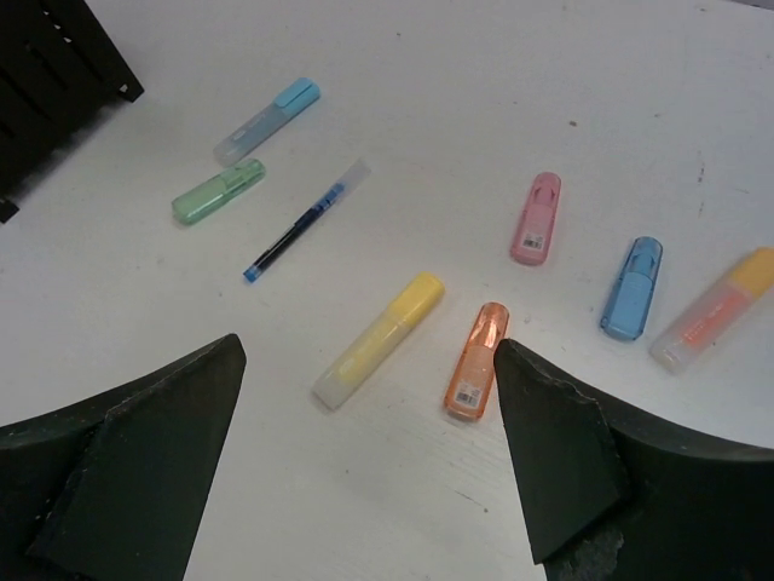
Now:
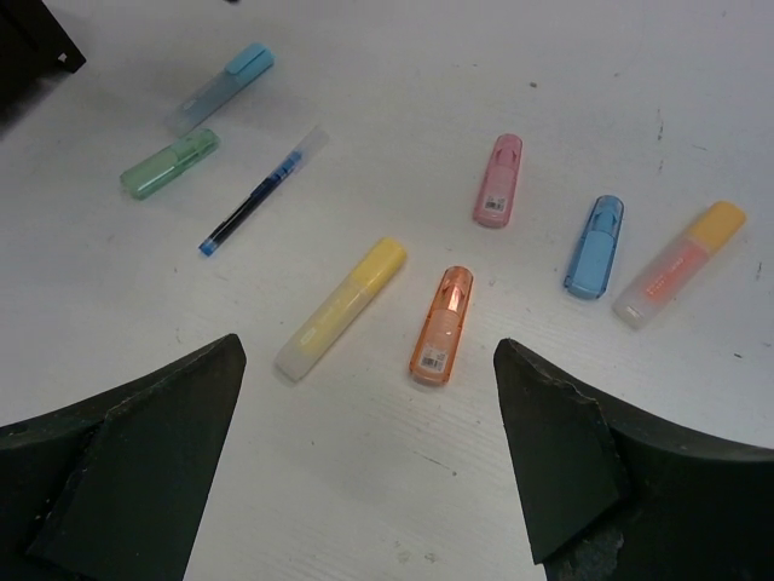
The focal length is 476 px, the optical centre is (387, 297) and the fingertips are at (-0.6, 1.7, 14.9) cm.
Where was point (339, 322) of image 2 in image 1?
[376, 354]
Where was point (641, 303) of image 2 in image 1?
[679, 347]
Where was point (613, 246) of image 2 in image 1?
[651, 288]
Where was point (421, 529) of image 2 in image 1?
[451, 564]
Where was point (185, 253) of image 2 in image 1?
[230, 278]
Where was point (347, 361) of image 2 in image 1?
[383, 392]
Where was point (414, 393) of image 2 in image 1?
[448, 428]
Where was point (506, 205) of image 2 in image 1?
[543, 243]
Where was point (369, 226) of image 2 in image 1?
[408, 260]
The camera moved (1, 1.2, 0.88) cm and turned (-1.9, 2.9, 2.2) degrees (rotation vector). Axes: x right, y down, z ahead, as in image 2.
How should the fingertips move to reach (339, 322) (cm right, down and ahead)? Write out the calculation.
In image 1: (376, 354)
Lens distortion: small
With the camera's turn undone = (376, 354) rotated by (1.9, -2.9, -2.2) degrees = (354, 339)
Disparity in y = 339 - 322 = 17 px
Pixels from centre = 339 - 297 = 42 px
Depth = (focal length · move down - pixels from centre · move ahead) / disparity = (476 · 1.2 - 42 · 0.88) / 17 = (571.2 - 36.96) / 17 = 534.24 / 17 = 31.4 cm
Right of the camera = (x - centre x) · depth / focal length = (339 - 387) · 31.4 / 476 = -3.2 cm
Down from the camera = (y - centre y) · depth / focal length = (322 - 297) · 31.4 / 476 = 1.6 cm
Offset = (right, down, depth) - fingertips = (-3.2, 1.6, 31.4) - (-0.6, 1.7, 14.9) = (-2.6, -0.1, 16.5) cm
Between the fingers? no
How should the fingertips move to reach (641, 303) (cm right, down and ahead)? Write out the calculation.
In image 1: (679, 347)
Lens distortion: small, but the shift is too small to rely on once the turn is undone
Depth by eye ≈ 31.4 cm
Right of the camera ≈ 17.0 cm
Down from the camera ≈ 0.4 cm
Offset = (right, down, depth) - fingertips = (17.0, 0.4, 31.4) - (-0.6, 1.7, 14.9) = (17.6, -1.3, 16.5) cm
Between the fingers? no
